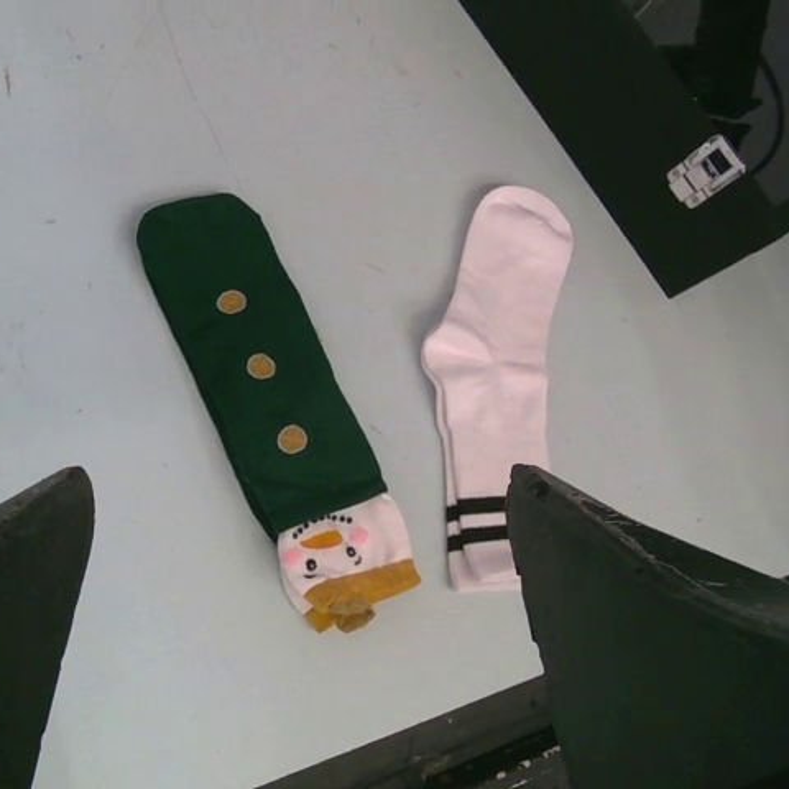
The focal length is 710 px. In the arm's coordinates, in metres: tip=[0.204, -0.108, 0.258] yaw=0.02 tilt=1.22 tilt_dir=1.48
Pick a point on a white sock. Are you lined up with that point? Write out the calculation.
White sock: pixel (489, 337)
Going straight down, the gripper lands at: (168, 573)
Gap right in the picture ≈ 0.203 m
Gap up in the picture ≈ 0.157 m
Picture right, in the arm's axes = (cos(yaw), sin(yaw)) = (cos(0.02), sin(0.02)) = (1.000, 0.020)
Picture up, in the arm's axes = (-sin(yaw), cos(yaw)) = (-0.020, 1.000)
Move = gap right × picture right + gap up × picture up = 0.203 × (1.000, 0.020) + 0.157 × (-0.020, 1.000) = (0.200, 0.161) m
New position = tip + move = (0.204, -0.108) + (0.200, 0.161) = (0.404, 0.053) m
Length of the move = √(0.200² + 0.161²) = 0.257 m
Lined up (within 0.02 m)? 0.257 ≥ 0.02, so no
